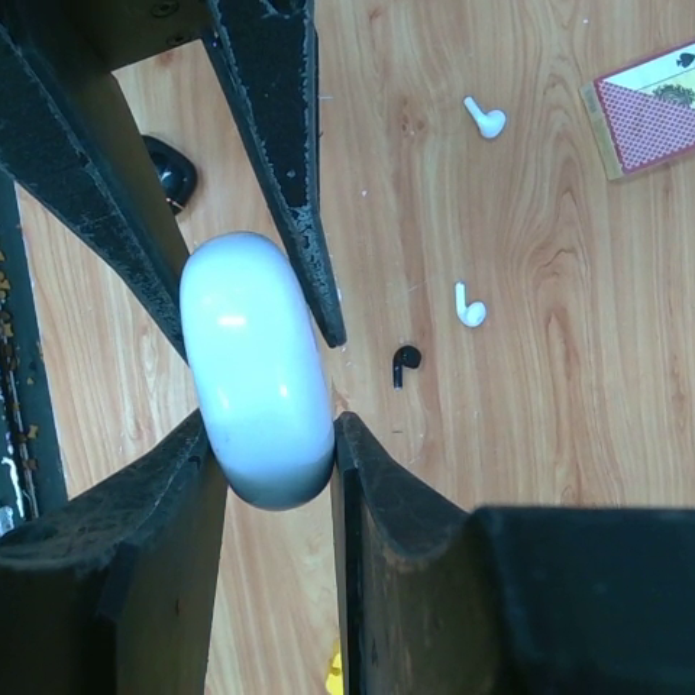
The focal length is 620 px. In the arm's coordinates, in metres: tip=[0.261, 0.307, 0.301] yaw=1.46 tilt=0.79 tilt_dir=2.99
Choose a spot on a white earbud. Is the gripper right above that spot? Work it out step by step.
White earbud: pixel (469, 312)
Going straight down, the gripper lands at: (278, 418)
Offset right in the image ≈ 0.127 m
Offset up in the image ≈ 0.015 m
Image right, in the arm's axes = (cos(yaw), sin(yaw)) = (cos(1.46), sin(1.46)) = (0.111, 0.994)
Image up, in the arm's axes = (-sin(yaw), cos(yaw)) = (-0.994, 0.111)
Move = offset right * image right + offset up * image up = 0.127 * (0.111, 0.994) + 0.015 * (-0.994, 0.111) = (-0.001, 0.128) m
Target = tip + move = (0.261, 0.307) + (-0.001, 0.128) = (0.260, 0.435) m
Length of the move = sqrt((-0.001)^2 + 0.128^2) = 0.128 m
Lined up (within 0.02 m)? 0.128 >= 0.02, so no
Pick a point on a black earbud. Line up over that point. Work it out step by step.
Black earbud: pixel (406, 358)
Going straight down, the gripper lands at: (278, 418)
Offset right in the image ≈ 0.083 m
Offset up in the image ≈ -0.016 m, ignoring height (the point only appears above the landing spot because of the viewpoint)
Image right, in the arm's axes = (cos(yaw), sin(yaw)) = (cos(1.46), sin(1.46)) = (0.111, 0.994)
Image up, in the arm's axes = (-sin(yaw), cos(yaw)) = (-0.994, 0.111)
Move = offset right * image right + offset up * image up = 0.083 * (0.111, 0.994) + (-0.016) * (-0.994, 0.111) = (0.025, 0.081) m
Target = tip + move = (0.261, 0.307) + (0.025, 0.081) = (0.286, 0.388) m
Length of the move = sqrt(0.025^2 + 0.081^2) = 0.085 m
Lined up already (within 0.02 m)? 0.085 >= 0.02, so no
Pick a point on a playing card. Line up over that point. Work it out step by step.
Playing card: pixel (669, 104)
Going straight down, the gripper lands at: (278, 418)
Offset right in the image ≈ 0.249 m
Offset up in the image ≈ 0.147 m
Image right, in the arm's axes = (cos(yaw), sin(yaw)) = (cos(1.46), sin(1.46)) = (0.111, 0.994)
Image up, in the arm's axes = (-sin(yaw), cos(yaw)) = (-0.994, 0.111)
Move = offset right * image right + offset up * image up = 0.249 * (0.111, 0.994) + 0.147 * (-0.994, 0.111) = (-0.118, 0.264) m
Target = tip + move = (0.261, 0.307) + (-0.118, 0.264) = (0.143, 0.571) m
Length of the move = sqrt((-0.118)^2 + 0.264^2) = 0.289 m
Lined up already (within 0.02 m)? 0.289 >= 0.02, so no
